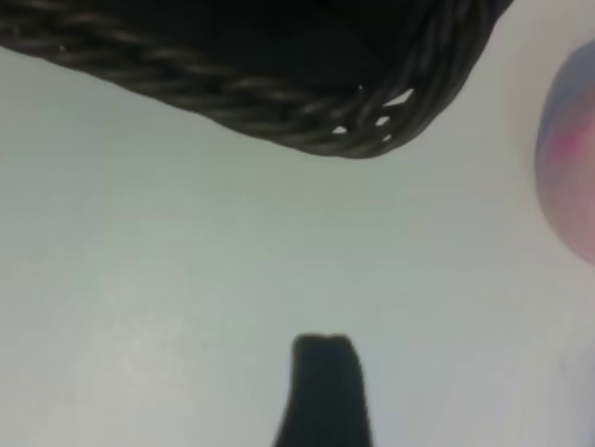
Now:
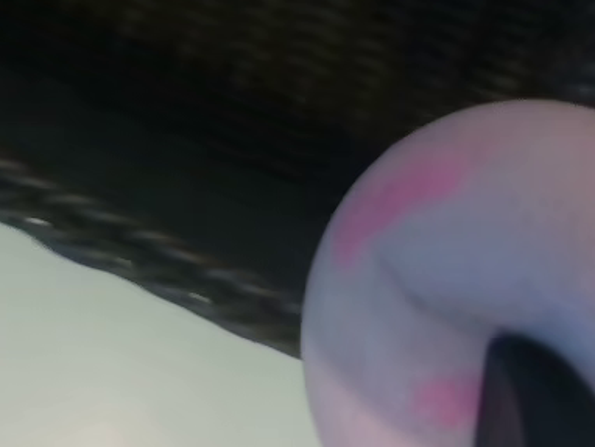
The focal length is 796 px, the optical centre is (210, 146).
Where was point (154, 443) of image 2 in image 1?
[14, 225]
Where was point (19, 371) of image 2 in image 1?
out of view
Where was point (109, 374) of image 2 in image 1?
out of view
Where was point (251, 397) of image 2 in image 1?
[109, 175]
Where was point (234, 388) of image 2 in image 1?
[92, 166]
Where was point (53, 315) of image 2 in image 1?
out of view
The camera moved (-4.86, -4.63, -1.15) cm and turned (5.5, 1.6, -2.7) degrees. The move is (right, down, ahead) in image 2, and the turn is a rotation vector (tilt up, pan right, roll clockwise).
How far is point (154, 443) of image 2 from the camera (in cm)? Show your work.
Match in image 1: (14, 225)
Lens distortion: small
With the camera's turn undone = (14, 225) rotated by (-5.5, -1.6, 2.7) degrees = (-18, 294)
Parallax in x = -18 - 154 = -172 px
Pixels from centre = -18 - 210 = -228 px
Depth = (focal length × move right - pixels from centre × move ahead) / parallax = (796 × (-4.86) - (-228) × (-1.15)) / (-172) = (-3868.56 - 262.2) / (-172) = -4130.76 / (-172) = 24.0 cm
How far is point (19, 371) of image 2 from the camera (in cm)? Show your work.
Match in image 1: out of view, so can't triangulate
Depth ≈ 24.2 cm
